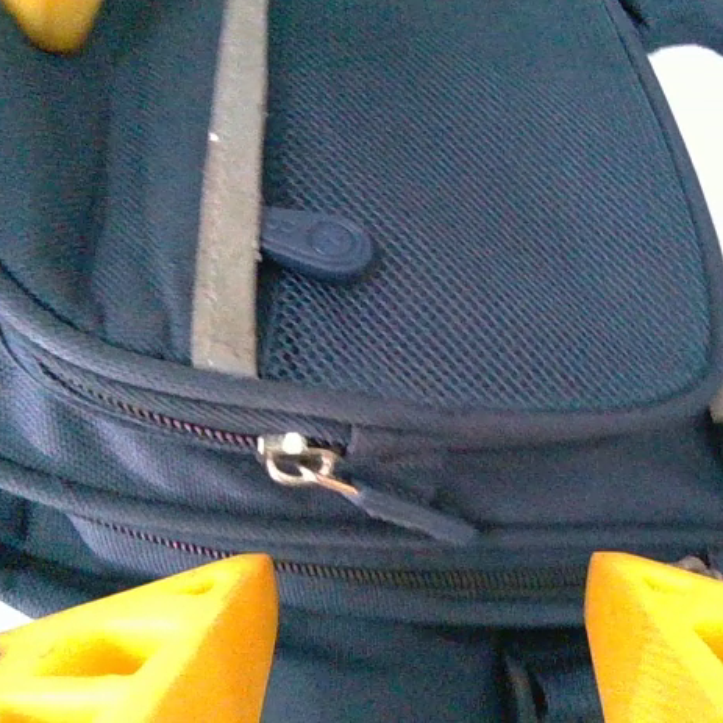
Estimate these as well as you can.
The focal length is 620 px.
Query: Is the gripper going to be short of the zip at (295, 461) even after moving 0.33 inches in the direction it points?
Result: yes
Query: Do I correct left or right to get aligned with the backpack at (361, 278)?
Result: left
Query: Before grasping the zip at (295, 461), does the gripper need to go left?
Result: yes
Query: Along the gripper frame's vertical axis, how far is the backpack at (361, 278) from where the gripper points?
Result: up by 1.4 inches
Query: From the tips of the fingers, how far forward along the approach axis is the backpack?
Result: around 1.7 inches
